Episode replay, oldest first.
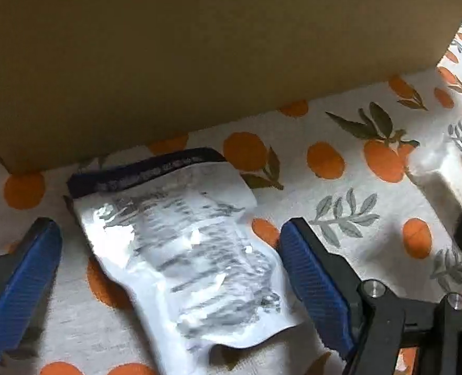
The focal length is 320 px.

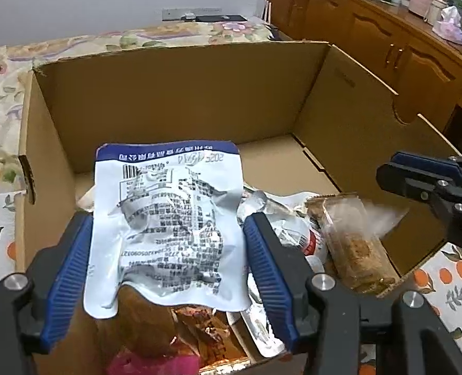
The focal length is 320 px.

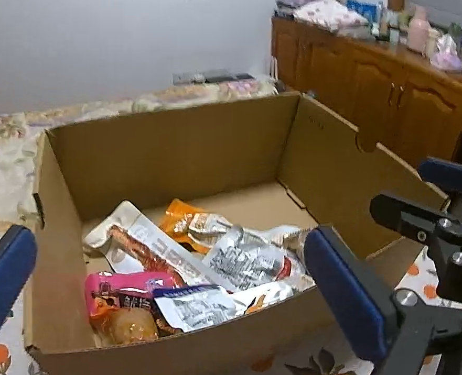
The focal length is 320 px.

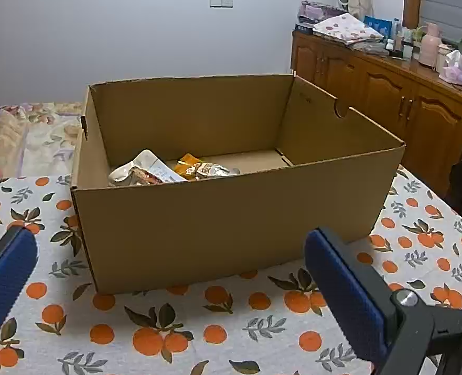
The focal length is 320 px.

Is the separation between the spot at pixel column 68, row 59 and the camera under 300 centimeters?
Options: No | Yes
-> Yes
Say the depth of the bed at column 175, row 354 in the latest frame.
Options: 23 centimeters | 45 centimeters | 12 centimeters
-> 23 centimeters
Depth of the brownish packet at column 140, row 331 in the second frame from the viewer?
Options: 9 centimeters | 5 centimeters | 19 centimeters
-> 19 centimeters
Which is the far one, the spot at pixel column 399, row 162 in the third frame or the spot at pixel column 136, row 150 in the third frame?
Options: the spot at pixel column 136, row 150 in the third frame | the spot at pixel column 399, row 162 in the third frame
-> the spot at pixel column 136, row 150 in the third frame
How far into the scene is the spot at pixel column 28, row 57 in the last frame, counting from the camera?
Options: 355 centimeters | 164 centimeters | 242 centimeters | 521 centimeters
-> 164 centimeters
